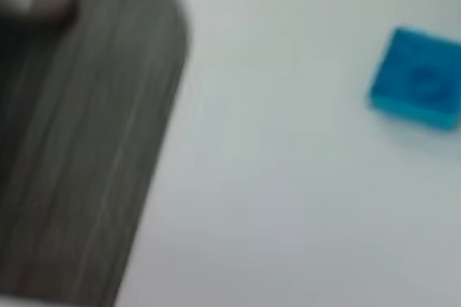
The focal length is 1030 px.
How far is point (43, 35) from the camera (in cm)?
123.9
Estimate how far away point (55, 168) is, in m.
1.147
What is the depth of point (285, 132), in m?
0.370
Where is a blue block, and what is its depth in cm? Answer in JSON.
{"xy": [422, 84], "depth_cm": 36.2}
